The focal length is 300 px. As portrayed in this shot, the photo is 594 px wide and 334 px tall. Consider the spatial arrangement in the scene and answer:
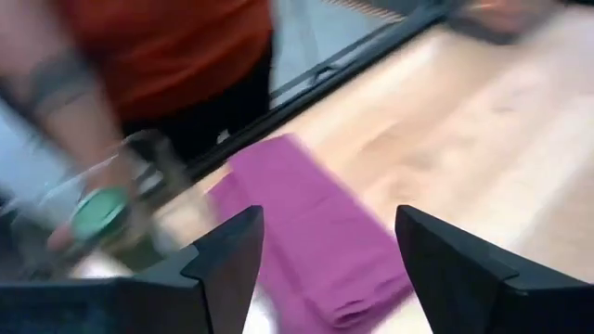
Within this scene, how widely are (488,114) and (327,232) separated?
0.887 ft

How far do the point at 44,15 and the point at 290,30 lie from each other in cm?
235.4

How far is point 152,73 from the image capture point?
44.0 cm

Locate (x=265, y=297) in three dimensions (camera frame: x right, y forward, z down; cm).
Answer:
(-3.1, 27.4, 11.7)

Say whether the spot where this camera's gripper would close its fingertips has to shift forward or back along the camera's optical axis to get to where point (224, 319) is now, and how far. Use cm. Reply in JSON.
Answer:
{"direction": "back", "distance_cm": 4.1}

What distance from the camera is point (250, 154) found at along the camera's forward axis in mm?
371

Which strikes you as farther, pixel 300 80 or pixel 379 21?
pixel 379 21

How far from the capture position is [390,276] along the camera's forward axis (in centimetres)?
26.0

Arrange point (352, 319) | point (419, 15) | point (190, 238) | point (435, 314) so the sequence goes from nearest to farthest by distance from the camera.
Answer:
point (435, 314) < point (352, 319) < point (190, 238) < point (419, 15)

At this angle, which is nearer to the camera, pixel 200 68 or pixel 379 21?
pixel 200 68

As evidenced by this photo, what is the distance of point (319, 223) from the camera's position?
0.31 metres

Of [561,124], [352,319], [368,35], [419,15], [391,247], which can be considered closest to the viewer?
[352,319]

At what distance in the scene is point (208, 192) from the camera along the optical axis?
1.138ft

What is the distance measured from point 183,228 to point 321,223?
0.15m

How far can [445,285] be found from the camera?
7.5 cm

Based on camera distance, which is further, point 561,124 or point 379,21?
point 379,21

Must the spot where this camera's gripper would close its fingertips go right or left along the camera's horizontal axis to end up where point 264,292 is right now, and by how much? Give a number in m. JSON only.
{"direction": "left", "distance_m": 0.043}

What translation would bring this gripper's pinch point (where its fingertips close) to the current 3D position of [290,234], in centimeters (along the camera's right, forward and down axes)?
(-1.9, 19.5, 4.6)

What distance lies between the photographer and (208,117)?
1.852 feet

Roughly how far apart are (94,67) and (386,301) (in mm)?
465

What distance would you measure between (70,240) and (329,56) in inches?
81.08

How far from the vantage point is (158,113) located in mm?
500

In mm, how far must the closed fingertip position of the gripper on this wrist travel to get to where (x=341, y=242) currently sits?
191

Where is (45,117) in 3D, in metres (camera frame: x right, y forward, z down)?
(-0.290, 0.340, -0.060)

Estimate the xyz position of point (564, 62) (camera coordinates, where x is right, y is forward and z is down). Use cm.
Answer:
(38.2, 42.9, -15.4)

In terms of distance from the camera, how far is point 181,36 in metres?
0.43

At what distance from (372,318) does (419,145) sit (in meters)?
0.22
